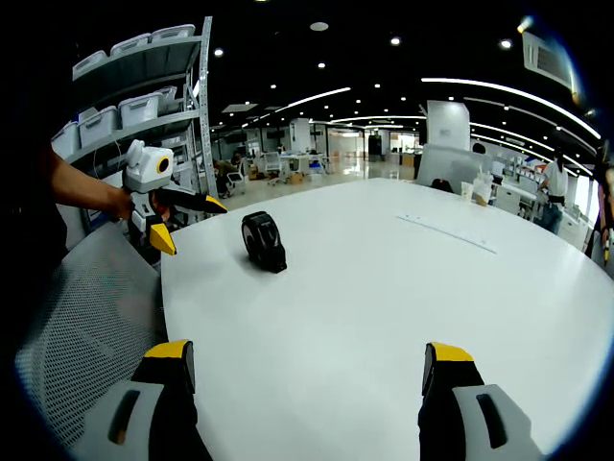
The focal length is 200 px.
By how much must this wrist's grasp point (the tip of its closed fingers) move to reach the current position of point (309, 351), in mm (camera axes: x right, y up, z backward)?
(-5, -49, -64)

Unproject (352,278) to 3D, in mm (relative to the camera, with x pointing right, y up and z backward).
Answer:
(63, -50, -293)

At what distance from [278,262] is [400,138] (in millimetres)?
6052

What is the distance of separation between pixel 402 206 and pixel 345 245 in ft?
1.042

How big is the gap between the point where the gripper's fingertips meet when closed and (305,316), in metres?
0.112

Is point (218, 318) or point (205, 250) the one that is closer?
point (218, 318)

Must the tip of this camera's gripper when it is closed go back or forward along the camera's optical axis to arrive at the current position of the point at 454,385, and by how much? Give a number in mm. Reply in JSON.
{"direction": "back", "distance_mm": 70}

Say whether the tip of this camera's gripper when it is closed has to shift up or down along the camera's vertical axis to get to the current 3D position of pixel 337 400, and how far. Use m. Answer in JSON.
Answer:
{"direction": "down", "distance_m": 0.075}

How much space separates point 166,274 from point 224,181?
4.428m

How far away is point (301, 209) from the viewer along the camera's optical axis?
0.584 meters

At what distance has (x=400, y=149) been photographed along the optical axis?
16.003ft

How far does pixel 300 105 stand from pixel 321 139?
128.2cm

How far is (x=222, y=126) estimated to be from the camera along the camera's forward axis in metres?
4.837

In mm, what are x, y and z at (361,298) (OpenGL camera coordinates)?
(67, -71, -254)

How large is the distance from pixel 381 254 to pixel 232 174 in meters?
4.632

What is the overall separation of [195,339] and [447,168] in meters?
1.296

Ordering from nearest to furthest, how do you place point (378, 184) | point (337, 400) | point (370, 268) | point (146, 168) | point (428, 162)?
point (337, 400) < point (146, 168) < point (370, 268) < point (378, 184) < point (428, 162)

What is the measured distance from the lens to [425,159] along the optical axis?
1023 millimetres

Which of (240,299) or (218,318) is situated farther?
(240,299)

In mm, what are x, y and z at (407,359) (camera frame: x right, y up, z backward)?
(98, -117, -165)

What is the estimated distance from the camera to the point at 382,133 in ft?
16.105

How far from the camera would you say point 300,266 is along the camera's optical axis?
0.330m

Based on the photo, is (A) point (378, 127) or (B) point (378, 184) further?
(A) point (378, 127)

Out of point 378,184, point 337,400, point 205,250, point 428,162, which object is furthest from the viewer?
point 428,162

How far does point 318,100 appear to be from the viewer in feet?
15.481

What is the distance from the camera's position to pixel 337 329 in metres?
0.212

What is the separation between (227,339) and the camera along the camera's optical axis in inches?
8.03
